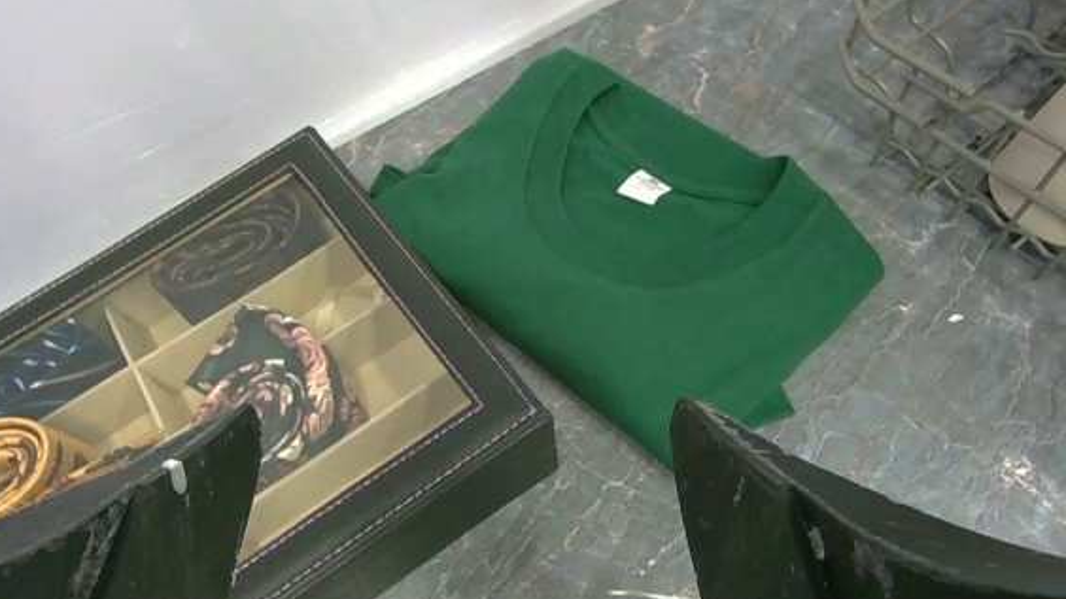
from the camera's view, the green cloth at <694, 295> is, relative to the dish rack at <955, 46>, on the left.
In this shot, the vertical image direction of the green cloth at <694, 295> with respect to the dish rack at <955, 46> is down.
